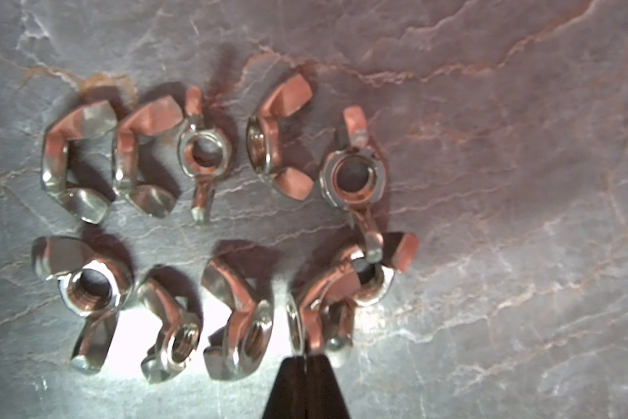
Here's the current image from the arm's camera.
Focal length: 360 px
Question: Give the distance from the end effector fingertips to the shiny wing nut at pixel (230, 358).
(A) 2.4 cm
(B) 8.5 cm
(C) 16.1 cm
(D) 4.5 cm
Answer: A

